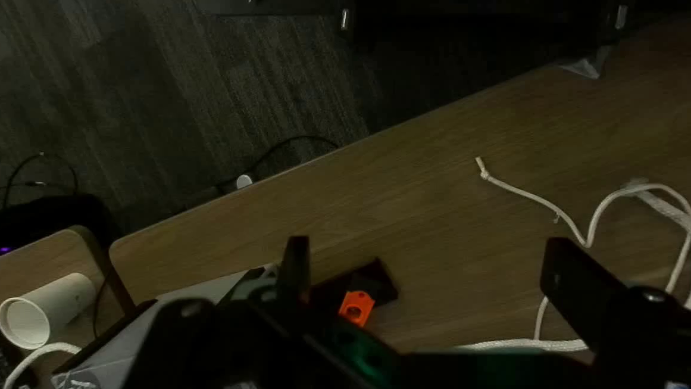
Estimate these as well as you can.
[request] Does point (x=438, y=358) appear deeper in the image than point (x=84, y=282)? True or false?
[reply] false
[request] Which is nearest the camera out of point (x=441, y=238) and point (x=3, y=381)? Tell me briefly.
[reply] That's point (x=441, y=238).
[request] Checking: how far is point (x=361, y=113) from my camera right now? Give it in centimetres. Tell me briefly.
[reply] Depth: 143.0 centimeters.
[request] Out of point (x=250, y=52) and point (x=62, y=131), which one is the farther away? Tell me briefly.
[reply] I'd go with point (x=62, y=131).
